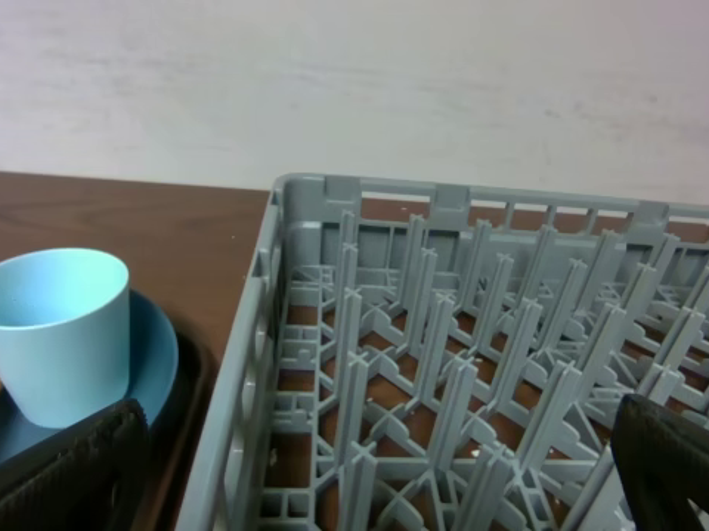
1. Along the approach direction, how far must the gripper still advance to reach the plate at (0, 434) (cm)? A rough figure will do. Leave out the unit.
13
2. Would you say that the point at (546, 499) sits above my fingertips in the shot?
no
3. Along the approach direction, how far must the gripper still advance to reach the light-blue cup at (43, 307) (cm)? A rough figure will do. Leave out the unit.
17
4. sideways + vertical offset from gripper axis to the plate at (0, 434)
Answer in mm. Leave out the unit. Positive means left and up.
(206, -125)
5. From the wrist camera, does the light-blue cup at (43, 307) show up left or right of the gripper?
left
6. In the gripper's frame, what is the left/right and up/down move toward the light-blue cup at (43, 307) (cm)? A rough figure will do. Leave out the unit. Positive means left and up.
(19, -7)
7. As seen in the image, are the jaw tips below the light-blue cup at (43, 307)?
yes
